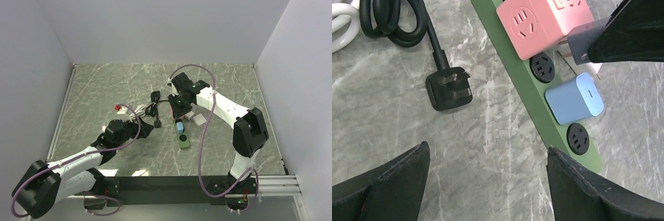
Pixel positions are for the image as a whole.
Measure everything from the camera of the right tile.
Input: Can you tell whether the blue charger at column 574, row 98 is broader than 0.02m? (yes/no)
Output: yes
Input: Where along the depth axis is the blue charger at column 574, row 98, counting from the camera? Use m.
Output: 0.26
